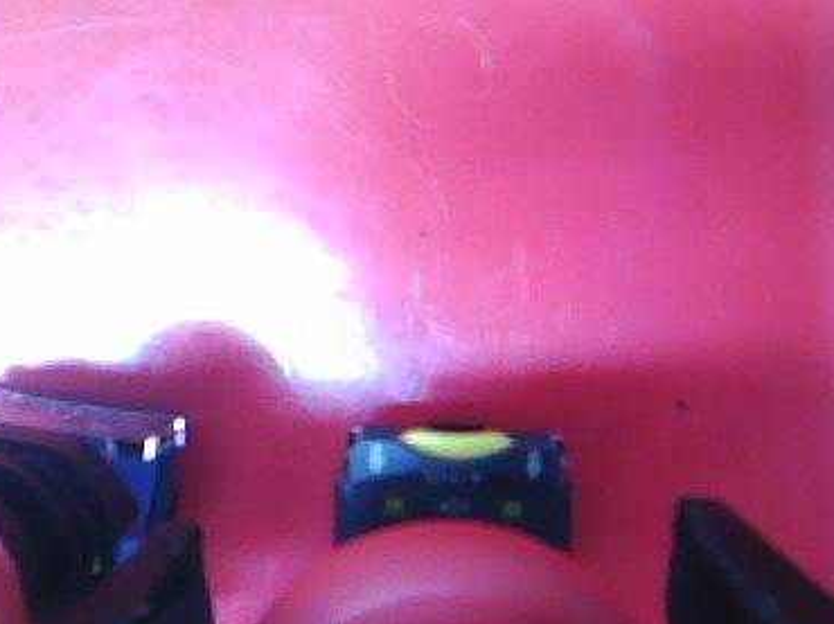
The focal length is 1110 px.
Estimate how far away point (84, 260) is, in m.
0.165
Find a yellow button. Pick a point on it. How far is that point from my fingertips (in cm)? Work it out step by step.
Where the fingertips would meet: at (458, 598), depth ≈ 11.7 cm
Yellow button: at (433, 442), depth ≈ 14.3 cm
Ahead = object depth - fingertip depth = 14.3 - 11.7 = 2.6 cm
Right of the fingertips ≈ -0.3 cm
Down from the fingertips ≈ -1.3 cm
Straight-line distance = √(ahead² + right² + down²) = √(2.6² + (-0.3)² + (-1.3)²) = 2.9 cm
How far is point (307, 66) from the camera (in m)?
0.164
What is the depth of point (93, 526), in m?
0.131
